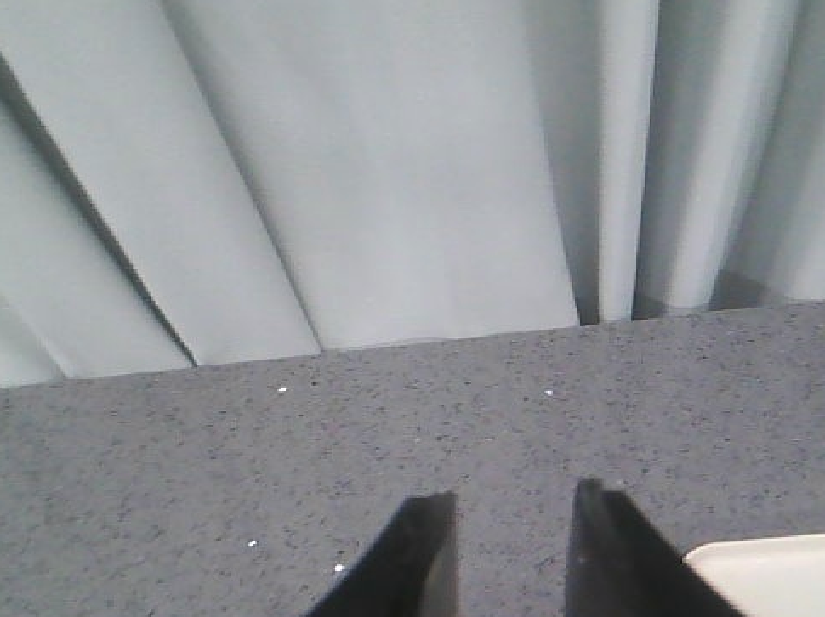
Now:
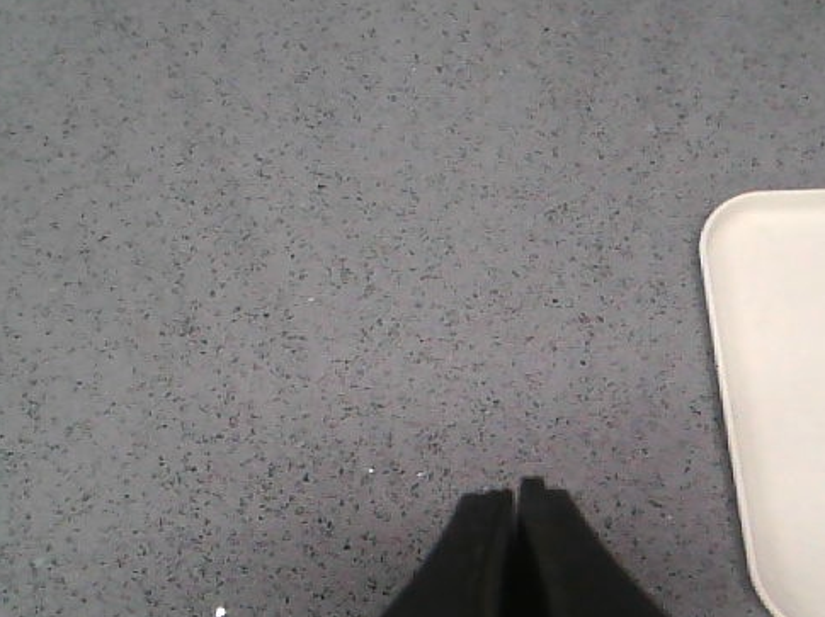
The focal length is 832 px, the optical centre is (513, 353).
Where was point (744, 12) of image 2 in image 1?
[689, 376]
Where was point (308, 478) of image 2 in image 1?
out of view
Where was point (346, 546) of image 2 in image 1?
out of view
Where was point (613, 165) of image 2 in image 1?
hidden
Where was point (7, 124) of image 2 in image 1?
[68, 513]
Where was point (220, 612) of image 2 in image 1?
out of view
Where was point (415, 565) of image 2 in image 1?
out of view
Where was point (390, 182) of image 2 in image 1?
hidden
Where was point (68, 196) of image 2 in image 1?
[119, 578]
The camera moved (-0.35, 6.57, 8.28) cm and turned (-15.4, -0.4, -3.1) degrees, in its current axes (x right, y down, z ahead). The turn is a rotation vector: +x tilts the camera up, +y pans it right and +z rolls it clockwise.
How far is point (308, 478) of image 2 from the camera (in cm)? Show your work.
In image 1: out of view, so can't triangulate
Depth: about 38.3 cm
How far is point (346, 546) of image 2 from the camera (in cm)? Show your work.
In image 1: out of view, so can't triangulate
Depth: about 37.1 cm
